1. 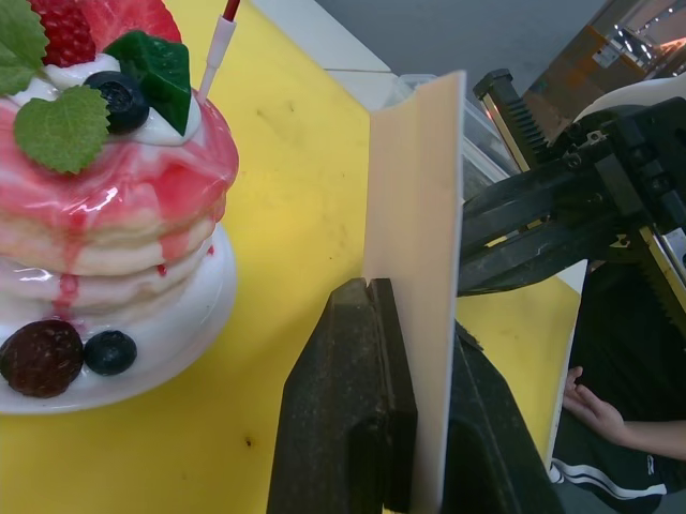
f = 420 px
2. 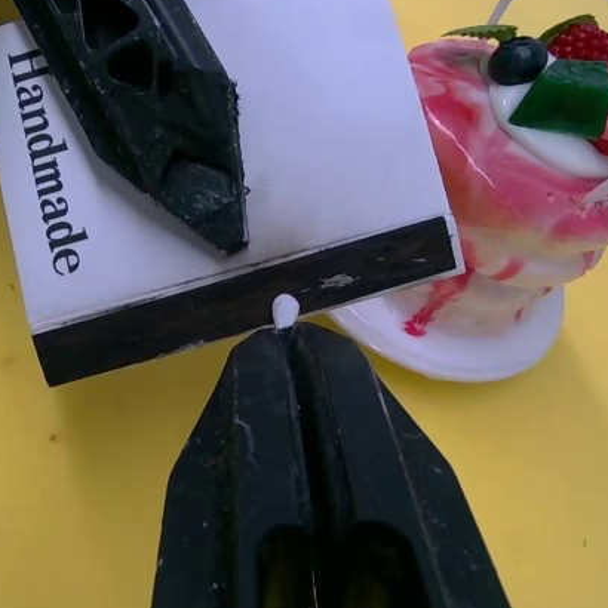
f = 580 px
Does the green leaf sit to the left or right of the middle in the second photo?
Right
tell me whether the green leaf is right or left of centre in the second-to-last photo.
Left
